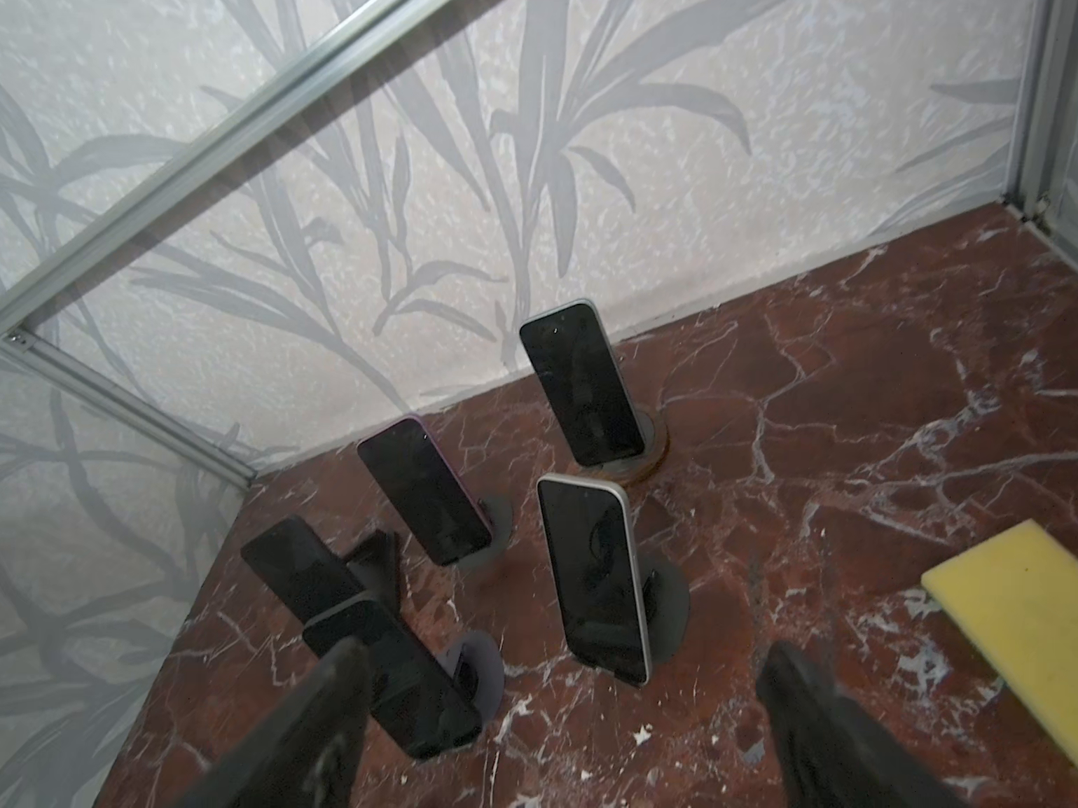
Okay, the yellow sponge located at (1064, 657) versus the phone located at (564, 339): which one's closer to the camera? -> the yellow sponge
